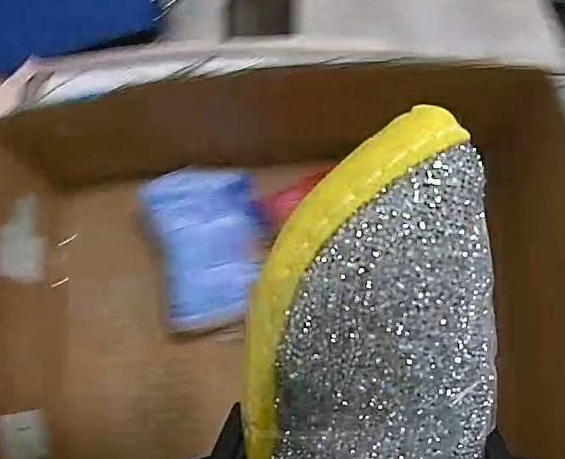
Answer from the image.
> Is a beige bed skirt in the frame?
no
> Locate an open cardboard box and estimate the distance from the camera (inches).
(x=83, y=314), 13.3 in
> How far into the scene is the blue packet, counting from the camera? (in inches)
around 11.8 in
